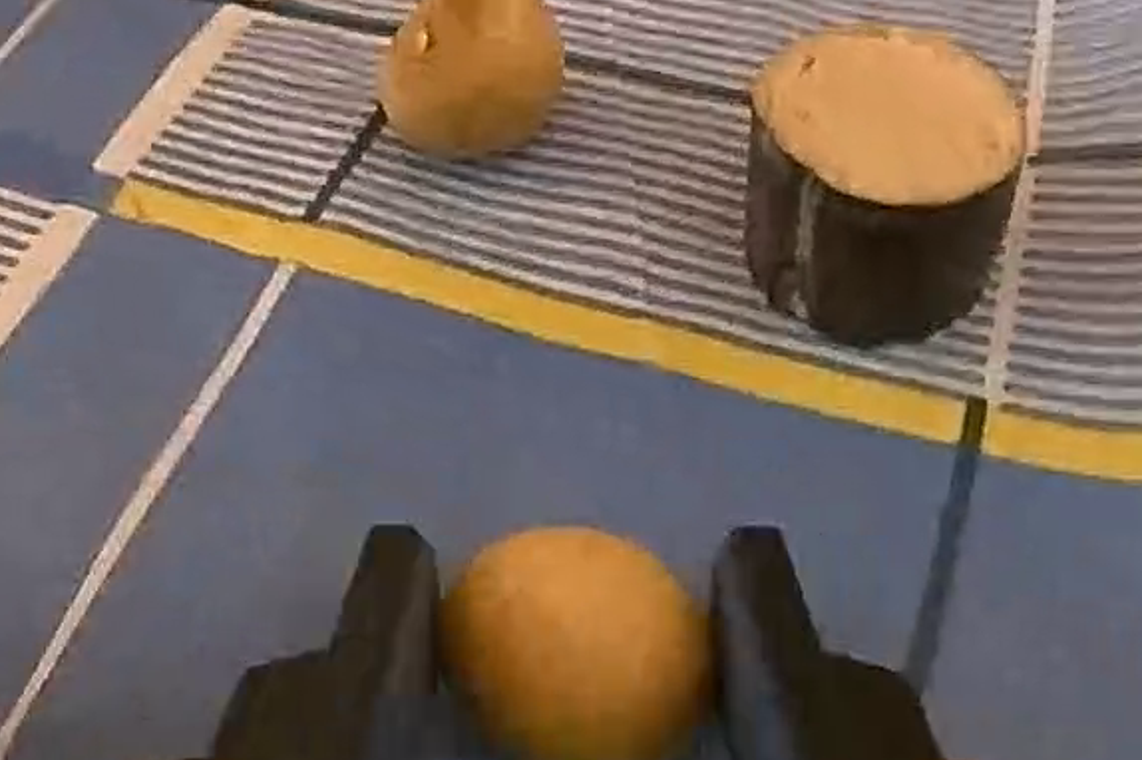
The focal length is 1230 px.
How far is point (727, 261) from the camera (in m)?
0.17
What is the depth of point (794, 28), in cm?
19.3
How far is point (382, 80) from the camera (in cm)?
17.4
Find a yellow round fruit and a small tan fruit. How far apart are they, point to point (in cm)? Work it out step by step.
Yellow round fruit: at (570, 639), depth ≈ 11.0 cm
Small tan fruit: at (470, 74), depth ≈ 16.6 cm
Difference in the image plane ≈ 6.1 cm
Depth difference = 16.6 - 11.0 = 5.6 cm
Distance = √(difference in the image plane² + depth difference²) = √(6.1² + 5.6²) = 8.3 cm
